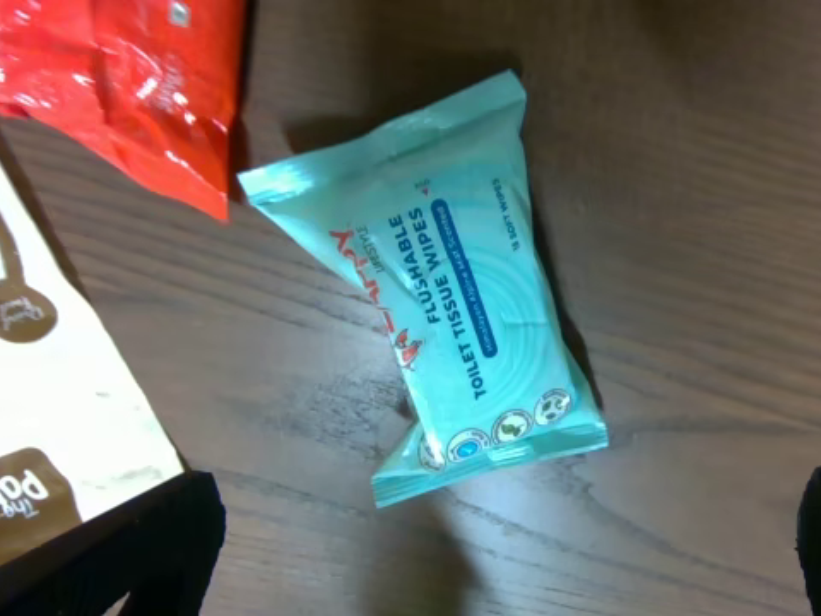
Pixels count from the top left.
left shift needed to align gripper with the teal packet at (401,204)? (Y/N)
Y.

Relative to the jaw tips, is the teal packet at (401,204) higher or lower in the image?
Higher.

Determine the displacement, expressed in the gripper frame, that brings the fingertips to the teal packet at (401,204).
Left by 2.2 cm / up by 3.1 cm / forward by 8.0 cm.

